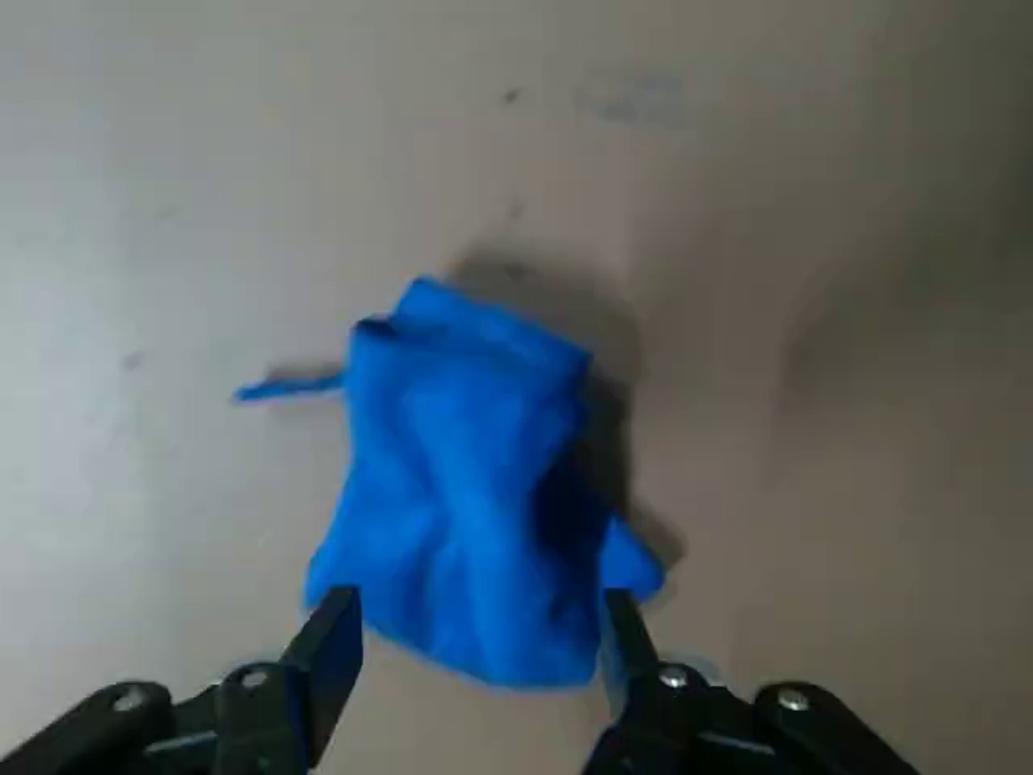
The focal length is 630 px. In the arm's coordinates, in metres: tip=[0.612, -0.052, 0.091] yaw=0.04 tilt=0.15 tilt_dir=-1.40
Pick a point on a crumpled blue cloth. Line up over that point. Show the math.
Crumpled blue cloth: pixel (467, 501)
Going straight down, the gripper lands at: (489, 521)
Gap right in the picture ≈ -0.007 m
Gap up in the picture ≈ 0.006 m
Picture right, in the arm's axes = (cos(yaw), sin(yaw)) = (cos(0.04), sin(0.04)) = (0.999, 0.040)
Picture up, in the arm's axes = (-sin(yaw), cos(yaw)) = (-0.040, 0.999)
Move = gap right · picture right + gap up · picture up = -0.007 · (0.999, 0.040) + 0.006 · (-0.040, 0.999) = (-0.007, 0.006) m
Goal = tip + move = (0.612, -0.052) + (-0.007, 0.006) = (0.605, -0.046) m
Length of the move = √((-0.007)² + 0.006²) = 0.009 m
Lined up to begin with (within 0.02 m)? 0.009 < 0.02, so yes
